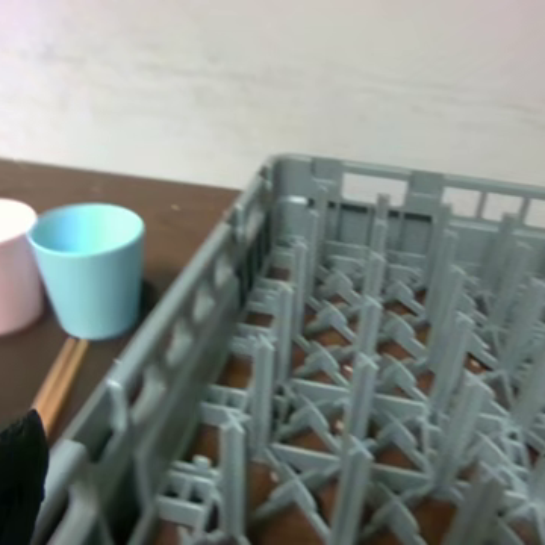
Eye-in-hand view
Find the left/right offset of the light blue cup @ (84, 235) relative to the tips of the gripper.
Left by 168 mm
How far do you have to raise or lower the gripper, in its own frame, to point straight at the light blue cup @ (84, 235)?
Down by 61 mm
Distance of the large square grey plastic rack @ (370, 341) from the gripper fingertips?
272 mm
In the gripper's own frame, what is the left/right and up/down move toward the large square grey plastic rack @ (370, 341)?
Right by 50 mm, down by 126 mm
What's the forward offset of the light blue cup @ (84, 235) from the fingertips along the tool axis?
281 mm
